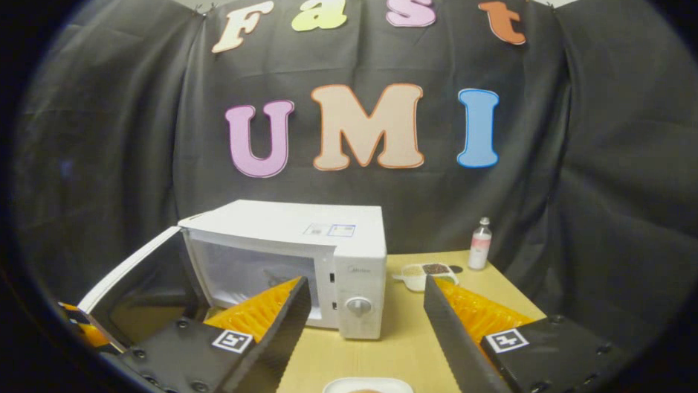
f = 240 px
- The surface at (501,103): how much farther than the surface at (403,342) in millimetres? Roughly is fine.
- 280 mm
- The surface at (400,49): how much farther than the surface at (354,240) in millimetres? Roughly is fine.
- 278 mm
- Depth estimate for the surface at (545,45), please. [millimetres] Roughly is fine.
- 547 mm
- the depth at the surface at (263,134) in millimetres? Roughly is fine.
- 802 mm
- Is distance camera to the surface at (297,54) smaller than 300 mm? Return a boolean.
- False
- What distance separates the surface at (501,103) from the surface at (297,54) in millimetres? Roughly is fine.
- 795 mm
